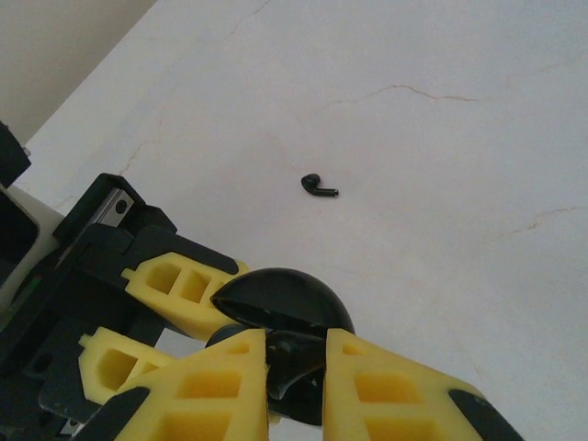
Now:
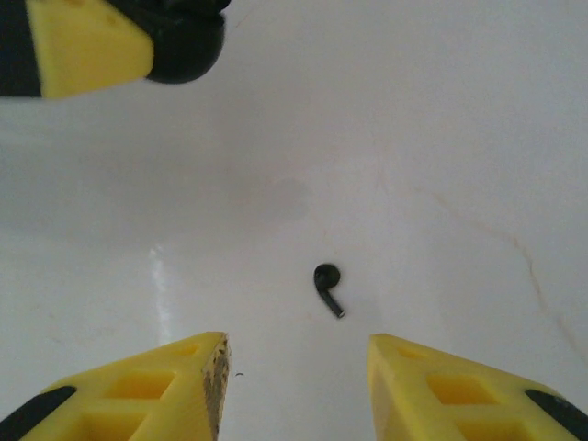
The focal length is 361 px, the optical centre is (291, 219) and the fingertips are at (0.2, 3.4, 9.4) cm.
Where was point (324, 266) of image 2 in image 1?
[308, 175]
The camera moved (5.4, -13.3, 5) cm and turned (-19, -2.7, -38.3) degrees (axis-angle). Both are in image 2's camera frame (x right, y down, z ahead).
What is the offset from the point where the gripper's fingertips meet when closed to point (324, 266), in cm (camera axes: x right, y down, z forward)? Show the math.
Match in image 1: (308, 175)
Lens distortion: small
Corrected for the turn = (308, 175) rotated by (19, 2.7, 38.3) degrees = (394, 81)
Disparity in y = 81 - 266 = -185 px
Pixels from centre = 81 - 219 = -138 px
Depth = (focal length × move down - pixels from centre × move ahead) / disparity = (361 × (-13.3) - (-138) × 5) / (-185) = (-4801.3 - (-690)) / (-185) = -4111.3 / (-185) = 22.2 cm
Right of the camera = (x - centre x) × depth / focal length = (324 - 291) × 22.2 / 361 = 2.0 cm
Down from the camera = (y - centre y) × depth / focal length = (266 - 219) × 22.2 / 361 = 2.9 cm
From the fingertips = (right, down, depth) - fingertips = (2.0, 2.9, 22.2) - (0.2, 3.4, 9.4) = (1.8, -0.5, 12.8) cm
Between the fingers? no
